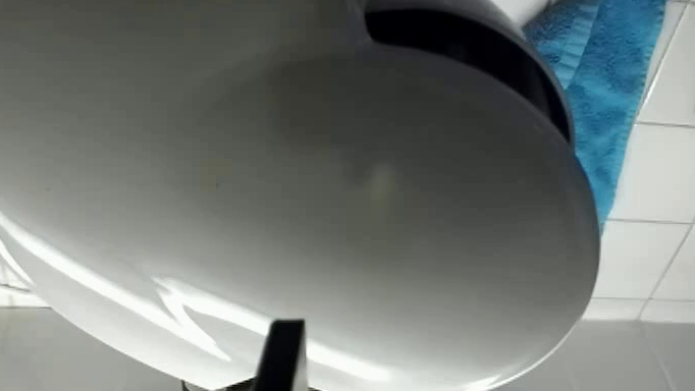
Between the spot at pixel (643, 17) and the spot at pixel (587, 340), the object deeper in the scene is the spot at pixel (587, 340).
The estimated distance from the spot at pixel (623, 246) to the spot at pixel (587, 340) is 11.2 centimetres.
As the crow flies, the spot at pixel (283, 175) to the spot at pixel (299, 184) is 0.5 centimetres.
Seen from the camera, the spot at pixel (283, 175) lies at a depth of 21.6 centimetres.
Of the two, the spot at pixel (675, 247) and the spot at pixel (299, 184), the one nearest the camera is the spot at pixel (299, 184).
